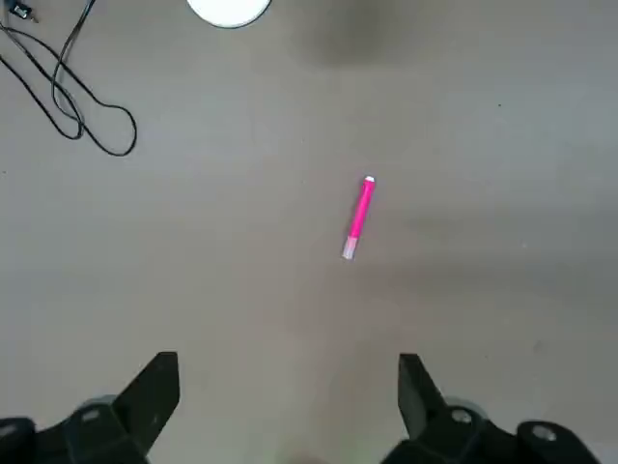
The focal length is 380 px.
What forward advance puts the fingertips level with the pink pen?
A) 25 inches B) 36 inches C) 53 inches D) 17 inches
D
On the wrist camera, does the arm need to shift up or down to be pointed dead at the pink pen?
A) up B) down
A
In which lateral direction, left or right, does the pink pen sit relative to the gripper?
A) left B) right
B
